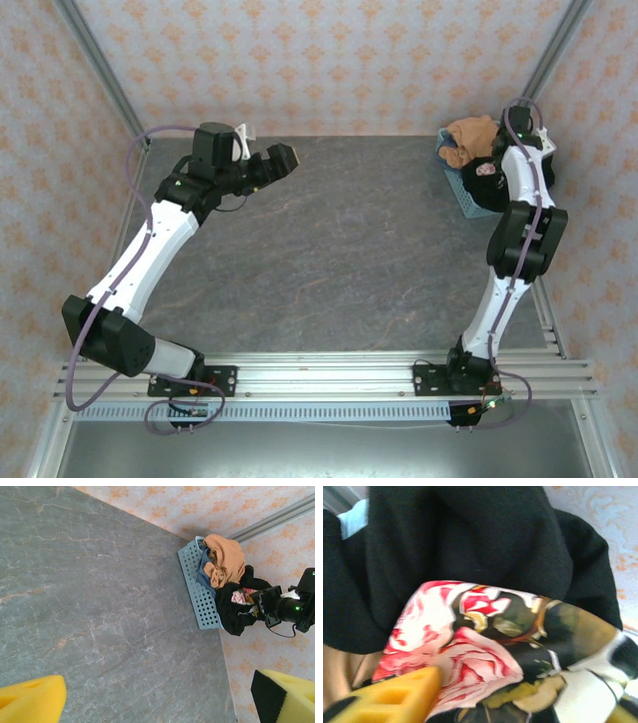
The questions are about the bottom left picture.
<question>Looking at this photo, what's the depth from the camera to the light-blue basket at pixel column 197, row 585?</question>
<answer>Roughly 63.8 cm.</answer>
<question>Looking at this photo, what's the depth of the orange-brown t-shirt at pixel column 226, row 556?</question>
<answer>Roughly 58.7 cm.</answer>
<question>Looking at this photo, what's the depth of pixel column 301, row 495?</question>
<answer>Roughly 62.2 cm.</answer>
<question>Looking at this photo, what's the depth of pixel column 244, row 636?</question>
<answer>Roughly 76.3 cm.</answer>
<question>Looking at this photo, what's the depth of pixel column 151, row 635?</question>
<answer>Roughly 51.0 cm.</answer>
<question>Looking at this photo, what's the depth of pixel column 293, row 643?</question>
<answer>Roughly 65.1 cm.</answer>
